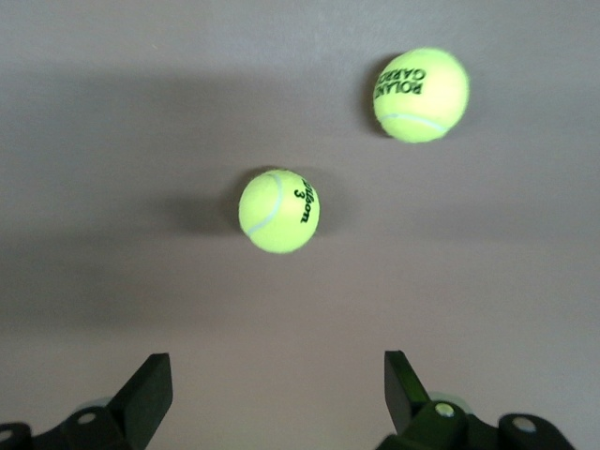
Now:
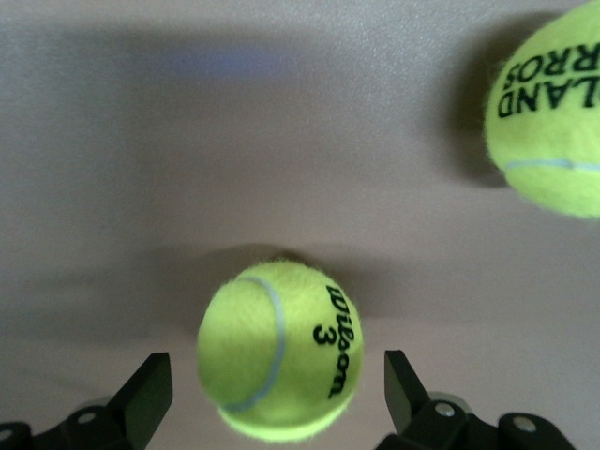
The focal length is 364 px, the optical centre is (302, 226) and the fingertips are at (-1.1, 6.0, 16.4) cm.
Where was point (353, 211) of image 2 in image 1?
[317, 148]
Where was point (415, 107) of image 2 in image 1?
[345, 95]
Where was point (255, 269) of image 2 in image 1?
[268, 171]
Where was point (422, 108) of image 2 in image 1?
[348, 96]
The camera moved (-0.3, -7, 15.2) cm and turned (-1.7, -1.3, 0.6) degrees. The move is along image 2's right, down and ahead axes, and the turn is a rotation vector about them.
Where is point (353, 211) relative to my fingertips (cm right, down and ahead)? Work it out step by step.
In image 1: (317, 148)
Lens distortion: small
With the camera's turn undone = (317, 148) rotated by (1.7, 1.3, -0.6) degrees = (325, 136)
Parallax in y = 136 - 211 = -75 px
Pixels from centre = 136 - 226 = -90 px
Depth = (focal length * move down - pixels from centre * move ahead) / parallax = (364 * (-7) - (-90) * 15.2) / (-75) = (-2548 - (-1368)) / (-75) = -1180 / (-75) = 15.7 cm
Right of the camera = (x - centre x) * depth / focal length = (353 - 302) * 15.7 / 364 = 2.2 cm
Down from the camera = (y - centre y) * depth / focal length = (211 - 226) * 15.7 / 364 = -0.6 cm
From the fingertips = (right, down, depth) - fingertips = (2.2, -0.6, 15.7) - (-1.1, 6.0, 16.4) = (3.3, -6.6, -0.7) cm
Would closing now pinch that exact spot? no
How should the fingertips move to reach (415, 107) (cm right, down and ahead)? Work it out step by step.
In image 1: (345, 95)
Lens distortion: small
With the camera's turn undone = (345, 95) rotated by (1.7, 1.3, -0.6) degrees = (352, 82)
Parallax in x = 352 - 415 = -63 px
Pixels from centre = 352 - 302 = 50 px
Depth = (focal length * move right - pixels from centre * move ahead) / parallax = (364 * (-0.3) - 50 * 15.2) / (-63) = (-109.2 - 760) / (-63) = -869.2 / (-63) = 13.8 cm
Right of the camera = (x - centre x) * depth / focal length = (415 - 302) * 13.8 / 364 = 4.3 cm
Down from the camera = (y - centre y) * depth / focal length = (107 - 226) * 13.8 / 364 = -4.5 cm
From the fingertips = (right, down, depth) - fingertips = (4.3, -4.5, 13.8) - (-1.1, 6.0, 16.4) = (5.4, -10.5, -2.6) cm
Would closing now pinch that exact spot? no
